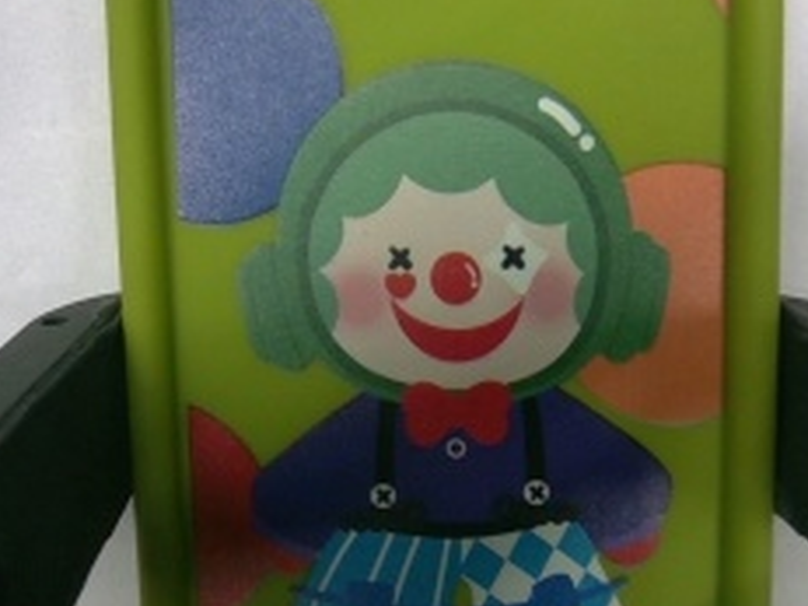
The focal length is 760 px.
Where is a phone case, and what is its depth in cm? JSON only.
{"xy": [445, 61], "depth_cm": 7.8}
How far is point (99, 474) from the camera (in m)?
0.077
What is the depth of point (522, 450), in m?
0.082
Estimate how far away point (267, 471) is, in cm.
8.2
